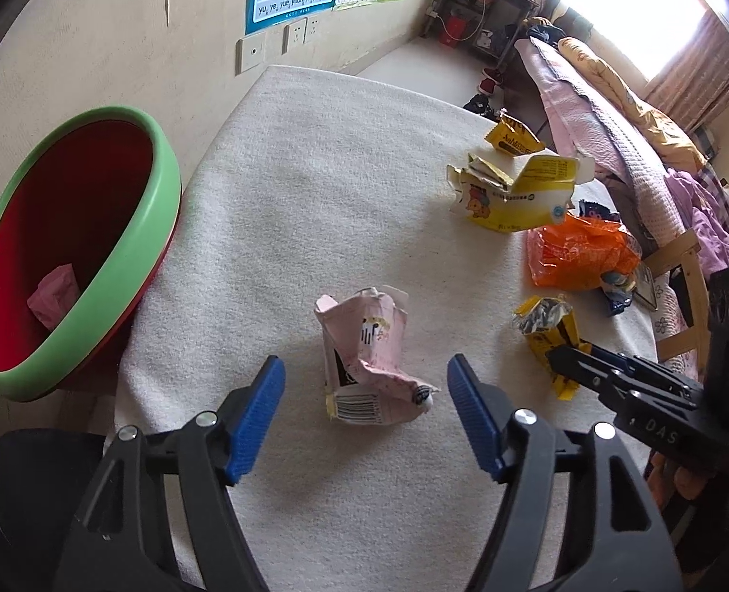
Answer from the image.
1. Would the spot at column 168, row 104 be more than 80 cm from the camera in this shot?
No
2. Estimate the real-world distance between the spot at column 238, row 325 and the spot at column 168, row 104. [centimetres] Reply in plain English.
Straight-line distance, the spot at column 238, row 325 to the spot at column 168, row 104: 47.5 cm.
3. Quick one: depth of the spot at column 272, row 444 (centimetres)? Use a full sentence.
The spot at column 272, row 444 is at a depth of 13.1 cm.
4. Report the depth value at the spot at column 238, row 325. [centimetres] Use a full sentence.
The camera is separated from the spot at column 238, row 325 by 14.9 cm.
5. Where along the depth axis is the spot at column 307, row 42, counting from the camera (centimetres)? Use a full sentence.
The image puts the spot at column 307, row 42 at a depth of 58.9 cm.
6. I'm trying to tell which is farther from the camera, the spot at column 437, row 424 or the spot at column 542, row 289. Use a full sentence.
Of the spot at column 437, row 424 and the spot at column 542, row 289, the more distant from the viewpoint is the spot at column 542, row 289.
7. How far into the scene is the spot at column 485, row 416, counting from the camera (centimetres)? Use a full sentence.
In this image, the depth of the spot at column 485, row 416 is roughly 7.8 cm.
